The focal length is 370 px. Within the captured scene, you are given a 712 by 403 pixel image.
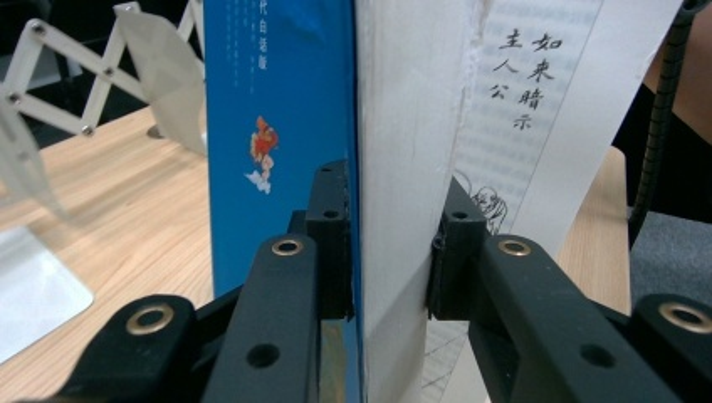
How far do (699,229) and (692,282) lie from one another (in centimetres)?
31.0

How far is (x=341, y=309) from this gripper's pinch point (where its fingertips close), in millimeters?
37

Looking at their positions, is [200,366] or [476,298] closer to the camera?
[200,366]

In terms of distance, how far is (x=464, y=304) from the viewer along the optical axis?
0.287 feet

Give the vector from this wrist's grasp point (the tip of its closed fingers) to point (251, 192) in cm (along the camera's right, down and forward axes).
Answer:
(-5.6, -0.6, 5.0)

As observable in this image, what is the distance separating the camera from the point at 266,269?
0.069 m

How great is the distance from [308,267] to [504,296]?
3.6 cm

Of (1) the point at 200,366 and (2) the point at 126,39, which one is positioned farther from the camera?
(2) the point at 126,39

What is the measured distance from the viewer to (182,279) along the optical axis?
27.6 cm

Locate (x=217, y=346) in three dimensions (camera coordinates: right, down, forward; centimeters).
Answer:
(-2.5, 2.6, 6.6)

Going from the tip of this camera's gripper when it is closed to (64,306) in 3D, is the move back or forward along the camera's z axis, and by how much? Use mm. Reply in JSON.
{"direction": "forward", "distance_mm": 144}

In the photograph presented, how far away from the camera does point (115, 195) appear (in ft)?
1.171

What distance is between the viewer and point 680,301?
2.40 inches

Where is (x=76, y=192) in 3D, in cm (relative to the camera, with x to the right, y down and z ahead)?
(-27.9, -1.0, 36.1)

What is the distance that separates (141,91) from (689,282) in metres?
1.457

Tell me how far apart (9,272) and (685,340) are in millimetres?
388

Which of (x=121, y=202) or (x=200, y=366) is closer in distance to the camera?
(x=200, y=366)

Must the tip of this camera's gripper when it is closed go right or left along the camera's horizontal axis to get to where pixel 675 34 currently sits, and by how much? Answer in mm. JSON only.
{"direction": "right", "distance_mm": 189}

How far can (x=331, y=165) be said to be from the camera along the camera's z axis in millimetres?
118

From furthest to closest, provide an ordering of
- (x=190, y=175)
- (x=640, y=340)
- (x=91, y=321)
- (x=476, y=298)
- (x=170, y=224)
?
(x=190, y=175)
(x=170, y=224)
(x=91, y=321)
(x=476, y=298)
(x=640, y=340)

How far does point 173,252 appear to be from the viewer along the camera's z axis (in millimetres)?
299

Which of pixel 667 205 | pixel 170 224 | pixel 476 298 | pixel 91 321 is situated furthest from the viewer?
pixel 667 205

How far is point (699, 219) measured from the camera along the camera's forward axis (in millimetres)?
1178

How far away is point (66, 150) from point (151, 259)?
24.4cm

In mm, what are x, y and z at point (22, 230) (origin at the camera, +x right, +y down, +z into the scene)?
(-289, 25, 314)

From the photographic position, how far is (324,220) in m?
0.080
